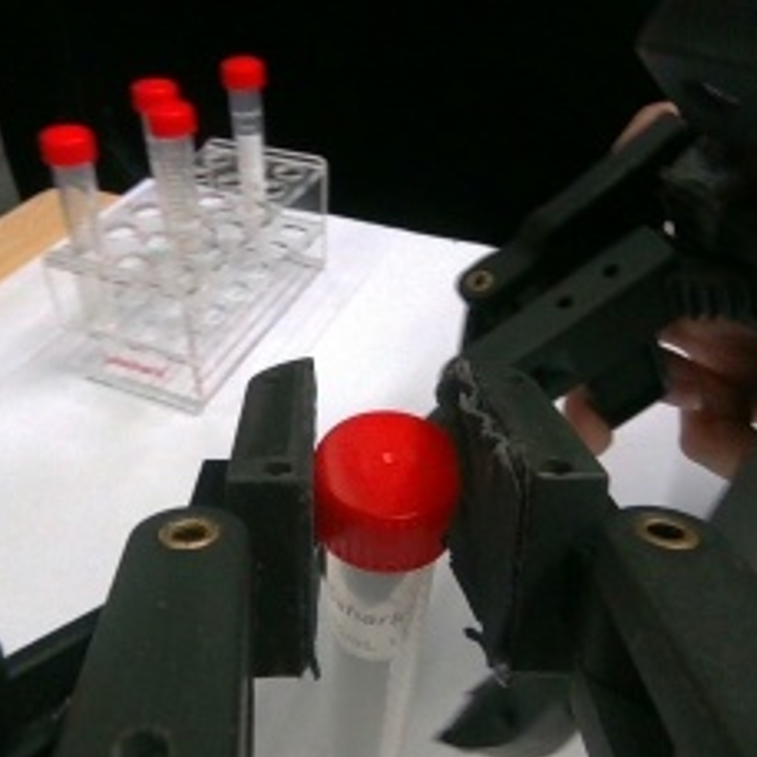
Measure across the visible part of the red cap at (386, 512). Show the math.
Actual span: about 2.0 cm
Edges: (386, 411), (386, 570)
Span in pixels = 570 - 411 = 159 px
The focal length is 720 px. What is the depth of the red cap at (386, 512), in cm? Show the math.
Depth = focal length * actual span / span in pixels = 720 * 2.0 / 159 = 9.1 cm
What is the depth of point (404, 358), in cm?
39.3
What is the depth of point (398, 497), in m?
0.083
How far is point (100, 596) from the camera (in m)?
0.283
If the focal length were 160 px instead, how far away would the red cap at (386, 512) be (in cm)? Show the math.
Depth = focal length * actual span / span in pixels = 160 * 2.0 / 159 = 2.0 cm
